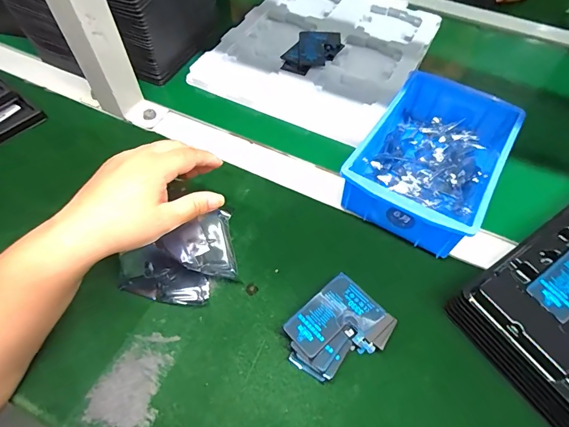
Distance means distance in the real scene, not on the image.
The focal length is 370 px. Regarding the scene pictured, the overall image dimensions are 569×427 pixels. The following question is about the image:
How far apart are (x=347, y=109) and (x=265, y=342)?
0.319 meters

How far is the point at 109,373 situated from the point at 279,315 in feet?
0.499

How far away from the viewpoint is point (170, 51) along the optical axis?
51.5cm

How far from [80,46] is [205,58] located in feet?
0.724

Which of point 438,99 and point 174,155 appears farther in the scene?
point 438,99

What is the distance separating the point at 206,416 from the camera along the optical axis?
11.69 inches

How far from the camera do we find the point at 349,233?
390 mm

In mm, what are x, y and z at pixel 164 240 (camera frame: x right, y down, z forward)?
(-97, 22, 300)

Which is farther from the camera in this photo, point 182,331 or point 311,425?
point 182,331

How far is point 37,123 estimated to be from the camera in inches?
18.77

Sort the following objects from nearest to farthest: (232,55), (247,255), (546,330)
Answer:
(546,330), (247,255), (232,55)

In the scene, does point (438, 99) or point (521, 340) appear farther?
point (438, 99)

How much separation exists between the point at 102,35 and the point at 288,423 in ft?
1.381

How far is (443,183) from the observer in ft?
1.348

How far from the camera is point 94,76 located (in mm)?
605

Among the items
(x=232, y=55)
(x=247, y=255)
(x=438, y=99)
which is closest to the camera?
(x=247, y=255)

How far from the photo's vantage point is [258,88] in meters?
0.519

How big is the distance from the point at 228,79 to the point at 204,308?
330mm

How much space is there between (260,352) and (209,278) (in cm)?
8.5

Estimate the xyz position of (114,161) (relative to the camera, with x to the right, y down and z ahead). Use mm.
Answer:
(-134, -41, 295)

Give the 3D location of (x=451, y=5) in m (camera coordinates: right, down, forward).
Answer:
(0.285, -0.356, 0.636)

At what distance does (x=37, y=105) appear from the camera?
0.490 meters

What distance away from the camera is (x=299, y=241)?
1.259 feet
